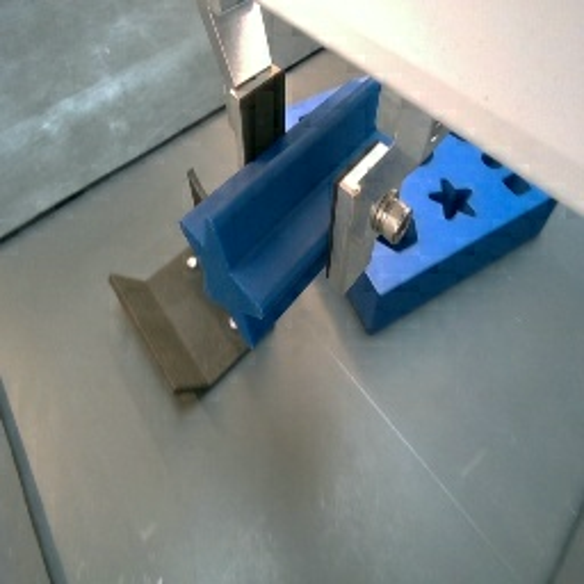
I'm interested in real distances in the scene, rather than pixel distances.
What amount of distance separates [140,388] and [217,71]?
1.181 feet

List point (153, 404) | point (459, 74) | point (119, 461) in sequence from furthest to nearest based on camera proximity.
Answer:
point (153, 404), point (119, 461), point (459, 74)

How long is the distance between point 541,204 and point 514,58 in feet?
1.202

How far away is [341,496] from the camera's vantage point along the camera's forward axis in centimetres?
27.4

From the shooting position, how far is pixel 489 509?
0.874 feet

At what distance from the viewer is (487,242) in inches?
13.37

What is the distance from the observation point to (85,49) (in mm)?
438

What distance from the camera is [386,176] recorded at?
108 millimetres

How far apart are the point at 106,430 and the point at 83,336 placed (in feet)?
0.275

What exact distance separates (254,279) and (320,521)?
0.205 m

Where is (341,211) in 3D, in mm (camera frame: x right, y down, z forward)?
(17, -19, 109)

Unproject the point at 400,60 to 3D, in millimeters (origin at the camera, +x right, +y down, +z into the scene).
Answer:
(22, -33, 67)

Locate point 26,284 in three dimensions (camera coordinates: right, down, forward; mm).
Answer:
(-278, -6, 378)

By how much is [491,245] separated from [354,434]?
198mm

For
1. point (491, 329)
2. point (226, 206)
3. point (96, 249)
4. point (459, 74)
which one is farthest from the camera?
point (96, 249)

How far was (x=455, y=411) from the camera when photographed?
303 millimetres

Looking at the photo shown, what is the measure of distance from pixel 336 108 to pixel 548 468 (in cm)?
28.1

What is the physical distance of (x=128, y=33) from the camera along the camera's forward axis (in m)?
0.460

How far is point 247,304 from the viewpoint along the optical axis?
0.376 ft

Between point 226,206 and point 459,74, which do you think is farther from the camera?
point 226,206

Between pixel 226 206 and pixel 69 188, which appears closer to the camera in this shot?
pixel 226 206

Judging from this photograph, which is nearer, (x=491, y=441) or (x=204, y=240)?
(x=204, y=240)

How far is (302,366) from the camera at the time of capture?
32.7cm
